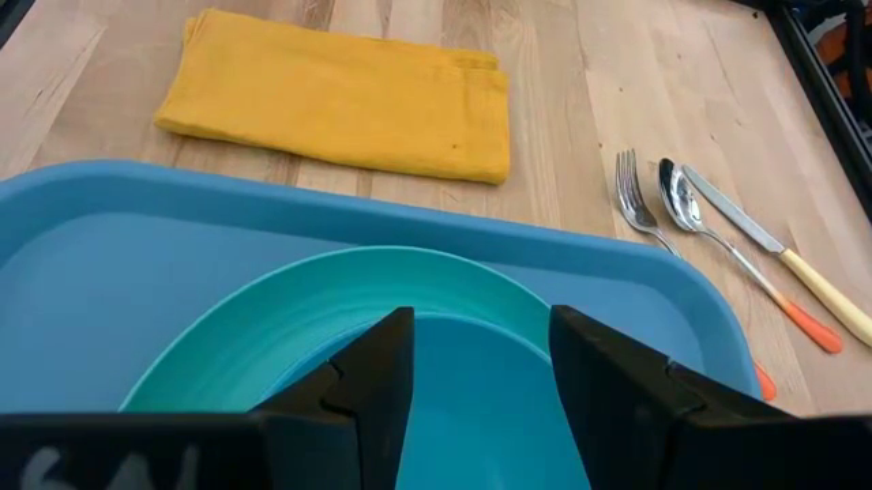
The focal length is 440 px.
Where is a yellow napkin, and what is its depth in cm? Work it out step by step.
Location: (379, 104)
Opposite edges: (179, 71), (507, 123)
Apparent size = √((507 - 179)² + (123 - 71)²) = 332 px
True size ≈ 22.9 cm
Distance from the camera = focal length · true size / apparent size = 440 · 22.9 / 332 = 30.3 cm
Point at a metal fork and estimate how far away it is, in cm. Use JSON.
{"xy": [641, 218], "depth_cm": 34.7}
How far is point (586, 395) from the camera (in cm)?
8.5
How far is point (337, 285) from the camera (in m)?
0.238
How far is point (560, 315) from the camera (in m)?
0.100
